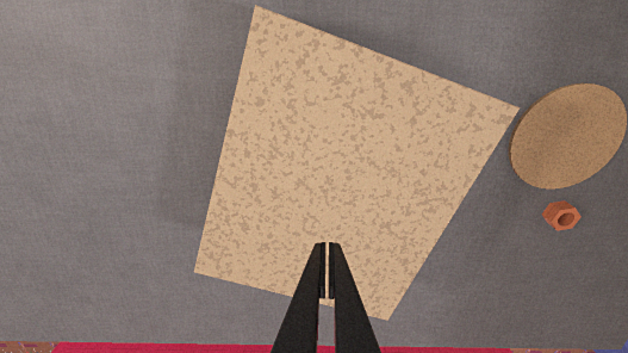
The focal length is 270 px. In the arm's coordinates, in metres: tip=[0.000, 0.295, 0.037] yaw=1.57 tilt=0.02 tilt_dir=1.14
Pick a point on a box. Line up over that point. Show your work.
Box: at (340, 162)
Spot straight below the gripper: (326, 152)
Offset right in the image ≈ 0.010 m
Offset up in the image ≈ -0.008 m
Image right, in the arm's axes = (cos(yaw), sin(yaw)) = (cos(1.57), sin(1.57)) = (0.001, 1.000)
Image up, in the arm's axes = (-sin(yaw), cos(yaw)) = (-1.000, 0.001)
Move = offset right * image right + offset up * image up = 0.010 * (0.001, 1.000) + (-0.008) * (-1.000, 0.001) = (0.008, 0.010) m
Target = tip + move = (0.000, 0.295) + (0.008, 0.010) = (0.008, 0.305) m
Length of the move = sqrt(0.008^2 + 0.010^2) = 0.013 m
Lined up already (within 0.02 m)? 0.013 < 0.02, so yes
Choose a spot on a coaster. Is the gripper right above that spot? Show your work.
Coaster: at (567, 135)
Spot straight below the gripper: (326, 152)
Offset right in the image ≈ 0.226 m
Offset up in the image ≈ -0.007 m, after correcting for the viewing angle (in raw pixels, the point is above the landing spot)
Image right, in the arm's axes = (cos(yaw), sin(yaw)) = (cos(1.57), sin(1.57)) = (0.001, 1.000)
Image up, in the arm's axes = (-sin(yaw), cos(yaw)) = (-1.000, 0.001)
Move = offset right * image right + offset up * image up = 0.226 * (0.001, 1.000) + (-0.007) * (-1.000, 0.001) = (0.007, 0.226) m
Target = tip + move = (0.000, 0.295) + (0.007, 0.226) = (0.007, 0.521) m
Length of the move = sqrt(0.007^2 + 0.226^2) = 0.226 m
Lined up (within 0.02 m)? 0.226 >= 0.02, so no
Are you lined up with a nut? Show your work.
Nut: at (565, 220)
Spot straight below the gripper: (326, 152)
Offset right in the image ≈ 0.252 m
Offset up in the image ≈ -0.099 m
Image right, in the arm's axes = (cos(yaw), sin(yaw)) = (cos(1.57), sin(1.57)) = (0.001, 1.000)
Image up, in the arm's axes = (-sin(yaw), cos(yaw)) = (-1.000, 0.001)
Move = offset right * image right + offset up * image up = 0.252 * (0.001, 1.000) + (-0.099) * (-1.000, 0.001) = (0.099, 0.252) m
Target = tip + move = (0.000, 0.295) + (0.099, 0.252) = (0.099, 0.547) m
Length of the move = sqrt(0.099^2 + 0.252^2) = 0.271 m
Lined up (within 0.02 m)? 0.271 >= 0.02, so no
